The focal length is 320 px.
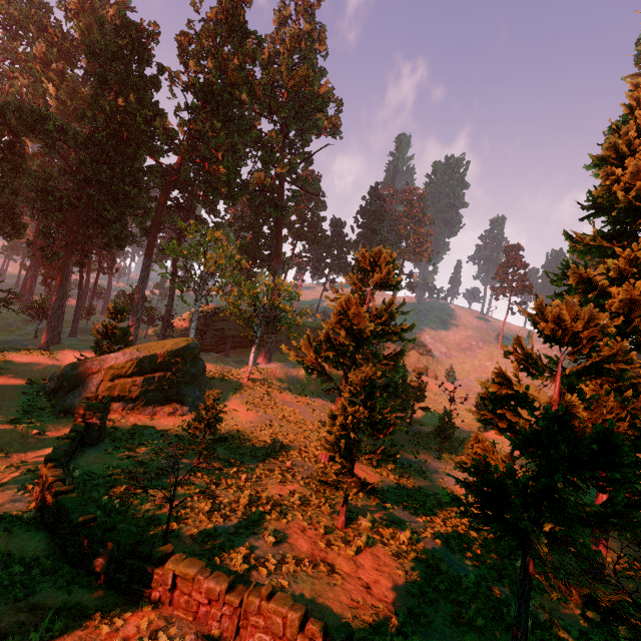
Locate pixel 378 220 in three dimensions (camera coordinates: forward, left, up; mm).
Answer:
(66438, -11938, 20658)

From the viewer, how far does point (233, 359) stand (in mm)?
51219

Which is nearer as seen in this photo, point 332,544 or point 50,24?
point 332,544

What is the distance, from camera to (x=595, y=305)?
17.2m

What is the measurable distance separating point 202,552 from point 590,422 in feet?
35.5

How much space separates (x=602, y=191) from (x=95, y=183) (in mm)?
39466

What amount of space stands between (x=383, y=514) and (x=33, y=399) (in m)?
20.7

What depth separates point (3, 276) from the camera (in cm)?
7894

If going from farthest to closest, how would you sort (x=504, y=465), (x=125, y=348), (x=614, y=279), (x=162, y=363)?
(x=125, y=348), (x=162, y=363), (x=614, y=279), (x=504, y=465)

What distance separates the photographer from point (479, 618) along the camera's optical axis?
8.59m

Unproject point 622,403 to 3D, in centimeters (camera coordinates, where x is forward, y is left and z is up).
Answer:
(702, -661, -181)

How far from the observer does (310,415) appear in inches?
1051

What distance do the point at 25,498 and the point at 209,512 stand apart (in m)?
5.89

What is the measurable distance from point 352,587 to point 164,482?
27.8 ft

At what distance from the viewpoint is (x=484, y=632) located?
8.52 metres

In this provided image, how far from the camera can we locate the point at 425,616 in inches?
341

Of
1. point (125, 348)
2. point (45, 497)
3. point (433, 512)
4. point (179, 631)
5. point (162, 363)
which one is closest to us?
point (179, 631)

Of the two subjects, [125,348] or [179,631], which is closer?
[179,631]

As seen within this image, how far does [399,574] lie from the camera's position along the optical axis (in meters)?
10.1

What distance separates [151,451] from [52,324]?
23084 millimetres

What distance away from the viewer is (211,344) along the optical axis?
51.8 metres

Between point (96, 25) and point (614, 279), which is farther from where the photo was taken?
point (96, 25)

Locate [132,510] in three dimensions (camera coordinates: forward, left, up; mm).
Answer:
(10844, 6354, -6422)
